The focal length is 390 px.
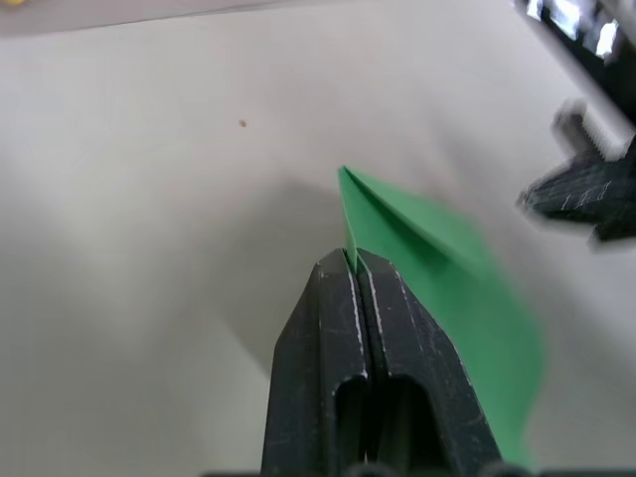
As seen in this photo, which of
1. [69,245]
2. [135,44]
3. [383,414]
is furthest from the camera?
[135,44]

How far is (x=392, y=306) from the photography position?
0.07 m

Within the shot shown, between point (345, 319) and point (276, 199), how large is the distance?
10.3 cm

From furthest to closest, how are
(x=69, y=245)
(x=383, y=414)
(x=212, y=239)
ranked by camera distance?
(x=212, y=239) → (x=69, y=245) → (x=383, y=414)

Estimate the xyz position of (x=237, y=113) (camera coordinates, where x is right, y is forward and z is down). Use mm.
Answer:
(-37, 178, -56)

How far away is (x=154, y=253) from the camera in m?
0.13

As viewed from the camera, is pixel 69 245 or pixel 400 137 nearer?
pixel 69 245

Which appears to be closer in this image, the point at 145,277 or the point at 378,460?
the point at 378,460

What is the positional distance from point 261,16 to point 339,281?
0.669 feet

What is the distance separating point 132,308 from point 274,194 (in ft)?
0.23

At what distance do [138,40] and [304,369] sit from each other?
17.2cm

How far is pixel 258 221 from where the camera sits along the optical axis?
0.505ft

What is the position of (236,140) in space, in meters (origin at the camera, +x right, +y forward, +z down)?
(-0.036, 0.170, -0.042)

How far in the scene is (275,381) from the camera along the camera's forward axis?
0.06 meters

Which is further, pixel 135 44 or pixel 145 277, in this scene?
pixel 135 44

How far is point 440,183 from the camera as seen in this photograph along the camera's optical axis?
222mm

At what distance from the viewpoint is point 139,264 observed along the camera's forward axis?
0.12 meters

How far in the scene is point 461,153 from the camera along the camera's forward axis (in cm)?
24.8

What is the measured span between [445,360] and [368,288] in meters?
0.02

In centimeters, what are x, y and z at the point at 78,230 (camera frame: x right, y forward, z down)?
(-7.6, 12.2, -0.2)

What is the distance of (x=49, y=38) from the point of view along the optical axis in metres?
0.15

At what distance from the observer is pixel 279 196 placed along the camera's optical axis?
0.16 meters

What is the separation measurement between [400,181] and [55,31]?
6.44 inches
